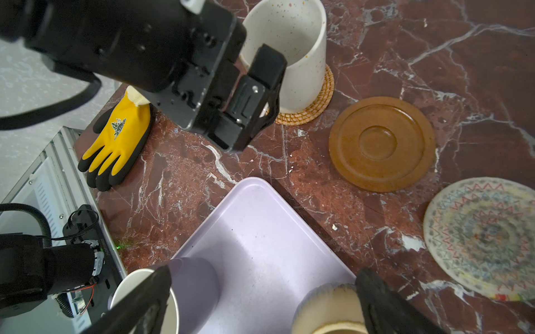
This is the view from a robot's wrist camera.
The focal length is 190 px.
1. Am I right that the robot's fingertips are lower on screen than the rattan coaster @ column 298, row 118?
Yes.
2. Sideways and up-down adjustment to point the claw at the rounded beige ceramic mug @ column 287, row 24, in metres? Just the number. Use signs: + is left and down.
-0.029, -0.131
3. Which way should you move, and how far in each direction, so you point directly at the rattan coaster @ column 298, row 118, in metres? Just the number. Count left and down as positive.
-0.050, -0.028
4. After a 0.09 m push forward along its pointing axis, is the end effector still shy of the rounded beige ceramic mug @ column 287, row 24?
Yes.
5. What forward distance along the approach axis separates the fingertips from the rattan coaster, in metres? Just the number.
0.202
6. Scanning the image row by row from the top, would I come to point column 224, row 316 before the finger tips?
No.
